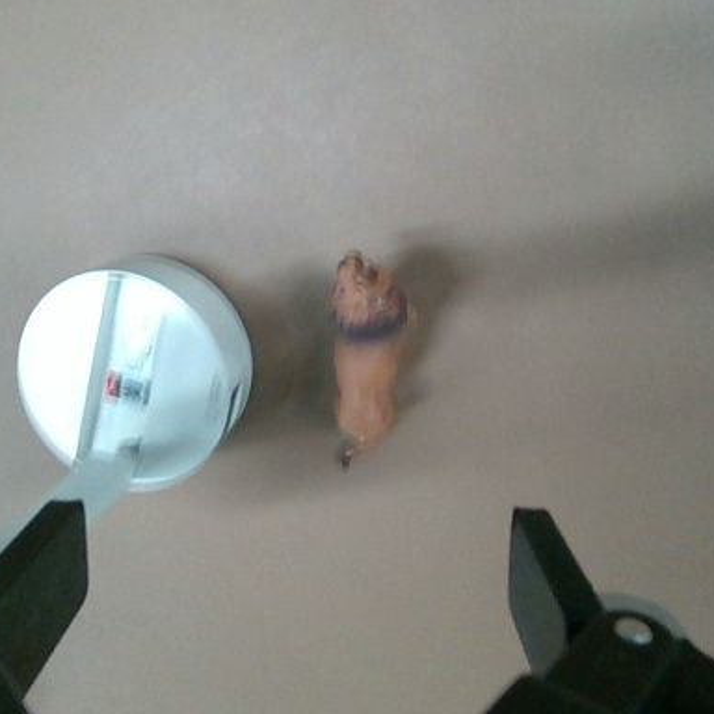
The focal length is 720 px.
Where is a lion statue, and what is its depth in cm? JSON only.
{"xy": [367, 352], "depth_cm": 30.7}
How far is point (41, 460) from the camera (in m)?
0.434
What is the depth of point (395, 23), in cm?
33.4
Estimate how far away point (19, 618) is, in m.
0.120
